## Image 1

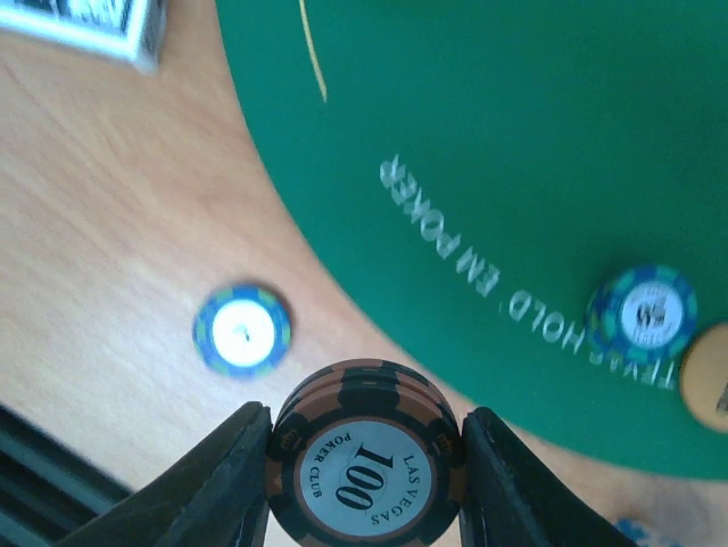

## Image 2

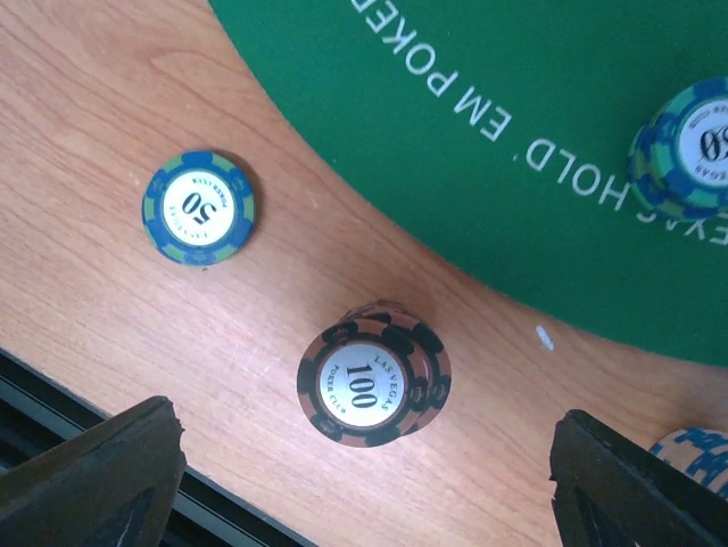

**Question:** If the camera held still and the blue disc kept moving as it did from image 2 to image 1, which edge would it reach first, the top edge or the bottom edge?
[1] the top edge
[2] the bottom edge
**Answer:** 2

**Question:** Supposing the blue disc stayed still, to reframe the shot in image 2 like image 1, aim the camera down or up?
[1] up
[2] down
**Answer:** 1

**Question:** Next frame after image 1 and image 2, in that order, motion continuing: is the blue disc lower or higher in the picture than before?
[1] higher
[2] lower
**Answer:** 1

